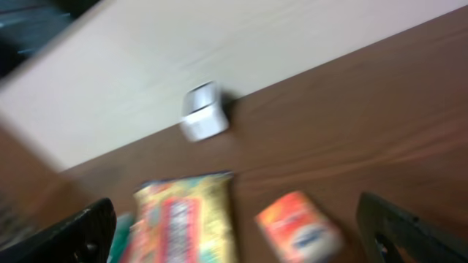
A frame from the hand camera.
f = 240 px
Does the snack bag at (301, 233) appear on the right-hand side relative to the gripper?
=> Yep
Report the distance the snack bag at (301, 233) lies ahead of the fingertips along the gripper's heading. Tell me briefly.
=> Around 3.5 inches forward.
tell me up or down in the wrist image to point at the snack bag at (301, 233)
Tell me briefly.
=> Needs to go down.
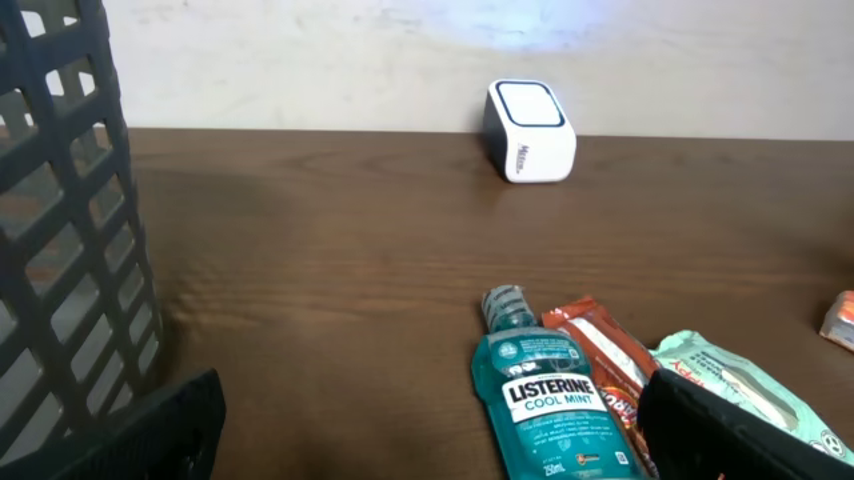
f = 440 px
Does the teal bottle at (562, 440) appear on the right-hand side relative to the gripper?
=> Yep
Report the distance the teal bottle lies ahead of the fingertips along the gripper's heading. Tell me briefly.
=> Around 3.0 inches forward.
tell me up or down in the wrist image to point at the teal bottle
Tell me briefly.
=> Needs to go down.
